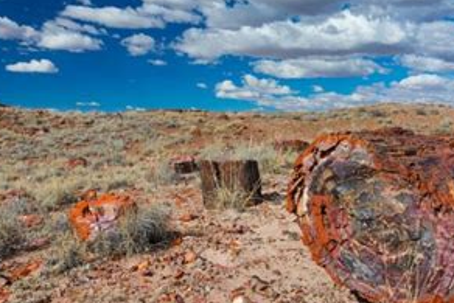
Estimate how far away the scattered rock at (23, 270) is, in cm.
518.9
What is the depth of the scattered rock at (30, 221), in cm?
701.2
